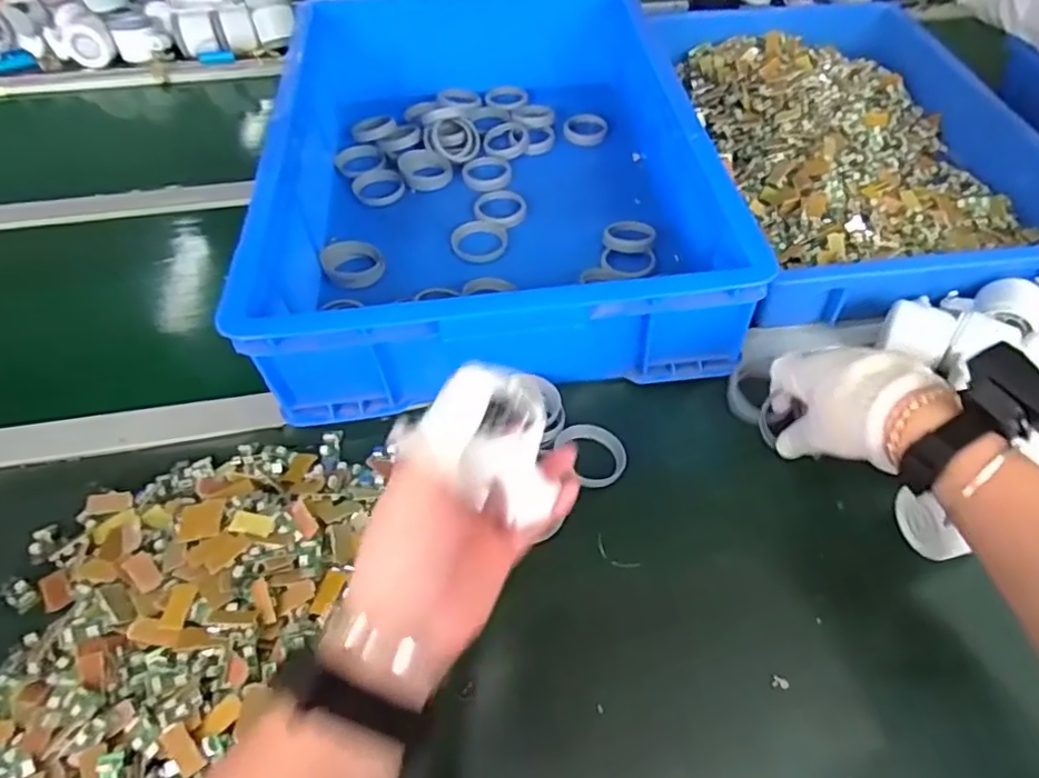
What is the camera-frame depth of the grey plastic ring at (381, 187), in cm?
75.8
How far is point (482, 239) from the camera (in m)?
0.692
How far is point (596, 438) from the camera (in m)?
0.518
